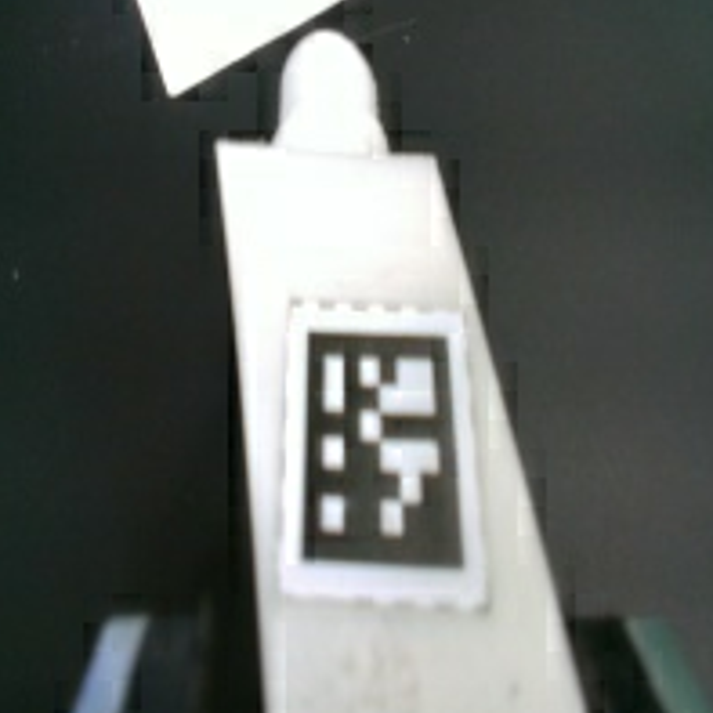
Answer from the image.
Depth comparison of the spot at column 439, row 573 and the spot at column 548, row 342: the farther is the spot at column 548, row 342.
The spot at column 646, row 294 lies at a distance from the spot at column 548, row 342 of about 0.026 m.
The actual distance between the spot at column 606, row 171 and the spot at column 439, row 573 is close to 0.103 m.
The scene depth at the spot at column 646, row 294 is 0.135 m.
Measured from the camera, the closer of the spot at column 407, row 334 and the spot at column 30, row 52 is the spot at column 407, row 334.
The distance of the spot at column 30, row 52 from the spot at column 19, row 117 is about 0.015 m.
The z-distance from the camera to the spot at column 19, row 117 is 0.147 m.
The range from the camera to the spot at column 606, row 171 is 0.148 m.
